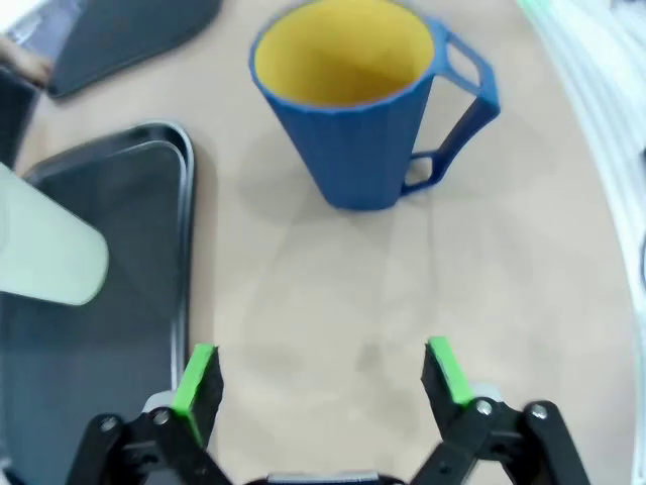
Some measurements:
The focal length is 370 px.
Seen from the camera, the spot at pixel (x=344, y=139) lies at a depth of 13.9cm.
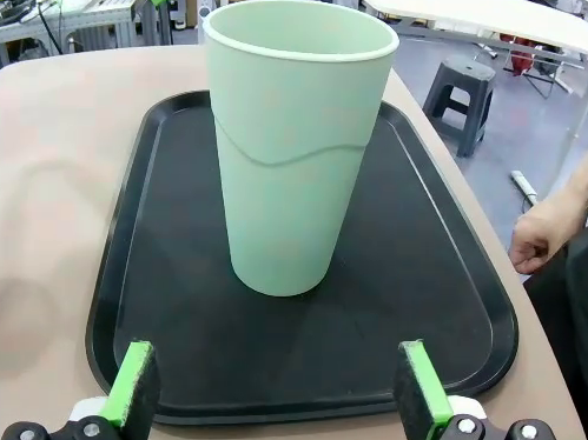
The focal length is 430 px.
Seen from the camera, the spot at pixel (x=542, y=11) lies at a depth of 126.4cm.
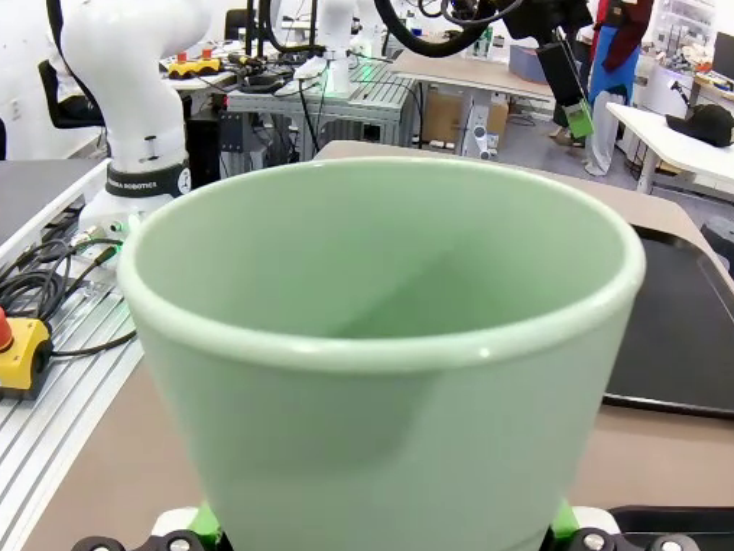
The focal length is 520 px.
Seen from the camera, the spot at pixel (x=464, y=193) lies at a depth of 11.6cm.
